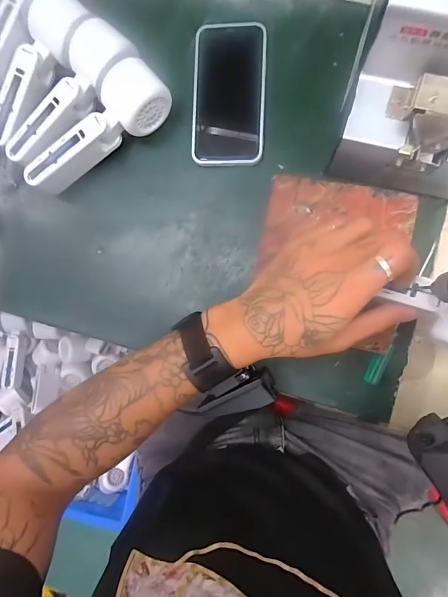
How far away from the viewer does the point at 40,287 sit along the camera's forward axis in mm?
394

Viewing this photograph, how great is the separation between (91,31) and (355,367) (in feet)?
1.371

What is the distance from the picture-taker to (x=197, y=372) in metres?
0.293

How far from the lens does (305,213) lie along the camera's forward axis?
0.336m

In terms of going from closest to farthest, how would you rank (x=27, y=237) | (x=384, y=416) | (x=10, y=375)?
(x=384, y=416) → (x=27, y=237) → (x=10, y=375)

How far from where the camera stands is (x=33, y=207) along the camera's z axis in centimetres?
40.8

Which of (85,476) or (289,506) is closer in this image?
(85,476)

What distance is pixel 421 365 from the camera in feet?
1.156

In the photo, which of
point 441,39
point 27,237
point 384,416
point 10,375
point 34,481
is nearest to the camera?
point 441,39

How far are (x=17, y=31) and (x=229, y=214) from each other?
277 millimetres

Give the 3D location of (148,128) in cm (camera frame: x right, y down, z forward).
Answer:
(-7.9, -17.7, 37.7)

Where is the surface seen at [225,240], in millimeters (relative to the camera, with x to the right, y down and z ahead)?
(2, -62, 384)

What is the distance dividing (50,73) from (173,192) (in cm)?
18.4

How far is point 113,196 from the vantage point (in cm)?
40.0

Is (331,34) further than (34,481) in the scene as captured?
Yes

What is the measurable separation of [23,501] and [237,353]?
0.196 metres

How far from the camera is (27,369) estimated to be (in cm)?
71.9

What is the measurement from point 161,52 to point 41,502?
1.444 feet

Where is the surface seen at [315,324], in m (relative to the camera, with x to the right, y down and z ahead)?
(0.068, 0.019, 0.268)

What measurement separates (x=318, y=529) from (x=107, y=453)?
227mm

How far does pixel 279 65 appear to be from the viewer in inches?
14.99

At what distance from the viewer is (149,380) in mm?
301
